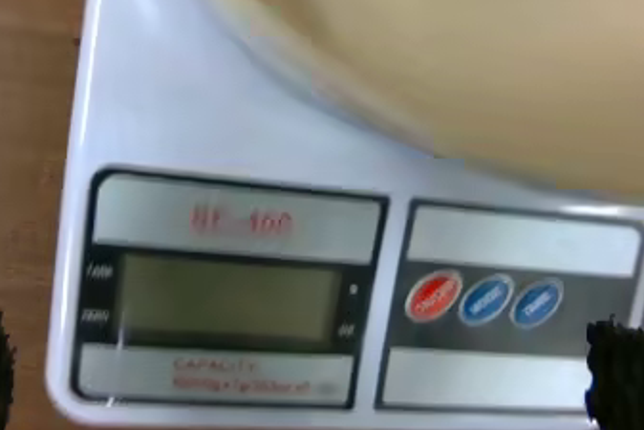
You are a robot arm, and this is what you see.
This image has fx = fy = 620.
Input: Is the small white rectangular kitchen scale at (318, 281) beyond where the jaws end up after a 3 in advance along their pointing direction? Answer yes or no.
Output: No.
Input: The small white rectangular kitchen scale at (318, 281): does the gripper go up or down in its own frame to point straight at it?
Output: Down.
